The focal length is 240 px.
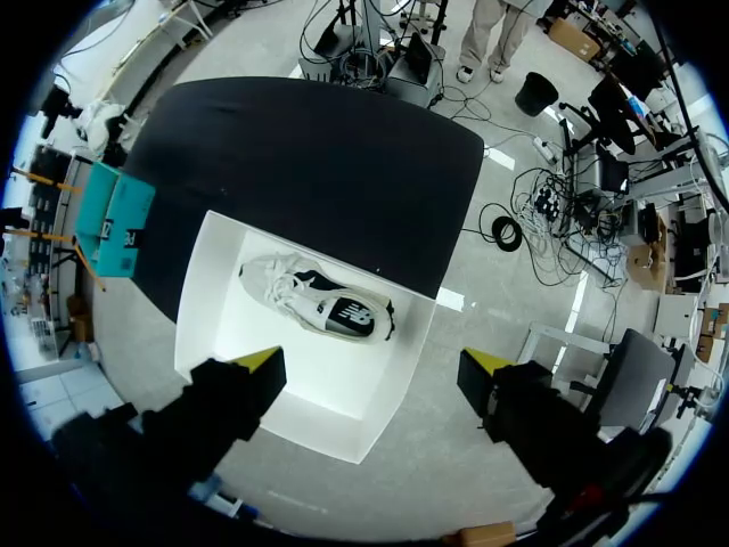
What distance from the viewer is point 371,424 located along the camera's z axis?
36.0 centimetres

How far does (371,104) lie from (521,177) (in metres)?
1.19

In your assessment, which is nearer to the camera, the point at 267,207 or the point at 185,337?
the point at 185,337

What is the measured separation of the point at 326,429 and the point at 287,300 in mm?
256

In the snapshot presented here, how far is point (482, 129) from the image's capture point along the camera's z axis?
1199 millimetres

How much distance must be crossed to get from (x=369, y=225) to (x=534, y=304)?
4.125ft

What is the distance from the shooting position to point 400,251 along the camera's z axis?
444mm

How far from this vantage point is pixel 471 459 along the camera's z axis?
3.806 ft

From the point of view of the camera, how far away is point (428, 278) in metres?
0.44

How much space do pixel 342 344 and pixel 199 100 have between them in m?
0.84

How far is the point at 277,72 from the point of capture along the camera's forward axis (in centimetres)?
123.2

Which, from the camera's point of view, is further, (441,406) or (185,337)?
(441,406)

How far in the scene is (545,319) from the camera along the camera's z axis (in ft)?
3.83

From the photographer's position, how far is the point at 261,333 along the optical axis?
44.6cm

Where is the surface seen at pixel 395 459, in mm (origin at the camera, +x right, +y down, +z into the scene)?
(173, 1225, 1178)

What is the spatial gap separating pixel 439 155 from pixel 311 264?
0.34 metres

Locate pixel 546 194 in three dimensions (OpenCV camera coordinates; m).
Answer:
(1.078, -0.454, 1.118)

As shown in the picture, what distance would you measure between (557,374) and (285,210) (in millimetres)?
1819

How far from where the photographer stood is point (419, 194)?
446 mm

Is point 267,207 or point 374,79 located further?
point 374,79

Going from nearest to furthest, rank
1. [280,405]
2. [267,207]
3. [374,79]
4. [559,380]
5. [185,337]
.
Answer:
[185,337], [280,405], [267,207], [374,79], [559,380]

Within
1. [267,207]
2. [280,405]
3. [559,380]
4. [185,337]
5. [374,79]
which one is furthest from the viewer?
[559,380]

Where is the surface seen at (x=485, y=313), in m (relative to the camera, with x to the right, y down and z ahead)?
(0.636, 0.244, 1.185)
